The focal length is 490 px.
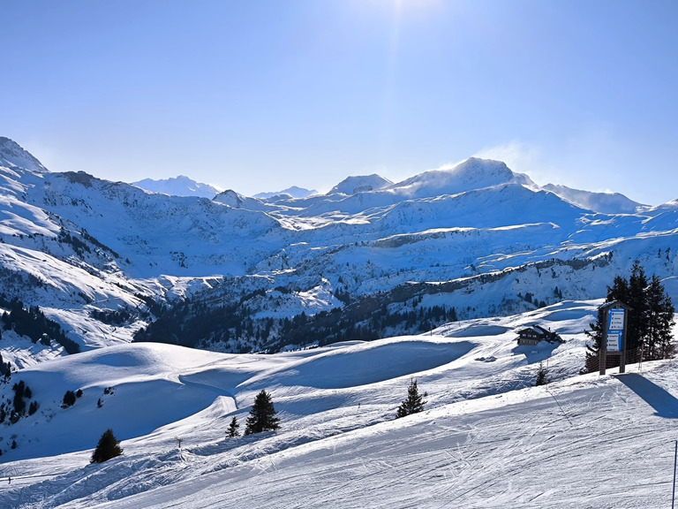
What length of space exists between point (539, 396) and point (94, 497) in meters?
19.4

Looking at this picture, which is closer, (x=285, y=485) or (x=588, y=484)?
(x=588, y=484)

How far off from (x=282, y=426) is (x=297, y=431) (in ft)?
75.9

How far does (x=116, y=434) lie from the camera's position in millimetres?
68188

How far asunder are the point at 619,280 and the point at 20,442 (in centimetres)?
7667

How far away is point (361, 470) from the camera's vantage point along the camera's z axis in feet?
54.0

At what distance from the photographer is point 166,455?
23.6 metres

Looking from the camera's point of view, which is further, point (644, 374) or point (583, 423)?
point (644, 374)

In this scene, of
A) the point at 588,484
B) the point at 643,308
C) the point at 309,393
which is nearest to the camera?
the point at 588,484

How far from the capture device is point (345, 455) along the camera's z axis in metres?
18.4

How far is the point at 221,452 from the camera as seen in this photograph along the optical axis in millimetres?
24750

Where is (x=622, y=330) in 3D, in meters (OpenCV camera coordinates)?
(13.74, 3.70, 23.78)

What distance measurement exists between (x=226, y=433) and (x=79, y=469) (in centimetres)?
1685

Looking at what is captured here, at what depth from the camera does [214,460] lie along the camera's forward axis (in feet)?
70.3

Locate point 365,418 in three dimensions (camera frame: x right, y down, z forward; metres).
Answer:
(1.56, 9.81, 29.41)

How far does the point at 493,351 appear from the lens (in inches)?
3105

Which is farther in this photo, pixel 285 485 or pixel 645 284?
pixel 645 284

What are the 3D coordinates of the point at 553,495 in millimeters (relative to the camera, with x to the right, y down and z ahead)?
(5492, 6146, 12547)

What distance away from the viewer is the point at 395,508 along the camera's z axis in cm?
1322

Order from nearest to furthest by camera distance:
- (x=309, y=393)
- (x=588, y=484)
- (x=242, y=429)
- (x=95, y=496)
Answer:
(x=588, y=484) < (x=95, y=496) < (x=242, y=429) < (x=309, y=393)

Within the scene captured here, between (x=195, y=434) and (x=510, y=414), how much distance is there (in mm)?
36125

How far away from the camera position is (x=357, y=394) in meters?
56.8

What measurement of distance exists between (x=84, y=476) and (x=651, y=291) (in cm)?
3851
